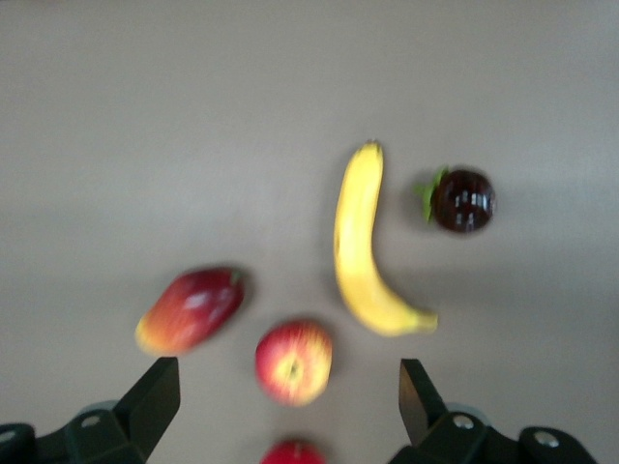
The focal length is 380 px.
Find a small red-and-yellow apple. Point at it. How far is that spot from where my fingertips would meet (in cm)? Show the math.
Where the fingertips would meet: pixel (289, 377), depth ≈ 16.4 cm
Small red-and-yellow apple: pixel (293, 361), depth ≈ 33.8 cm
Ahead = object depth - fingertip depth = 33.8 - 16.4 = 17.4 cm
Right of the fingertips ≈ -0.7 cm
Down from the fingertips ≈ 5.1 cm
Total distance = sqrt(ahead^2 + right^2 + down^2) = sqrt(17.4^2 + (-0.7)^2 + 5.1^2) = 18.1 cm
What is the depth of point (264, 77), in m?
0.380
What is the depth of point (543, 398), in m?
0.378
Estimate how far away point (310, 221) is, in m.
0.389
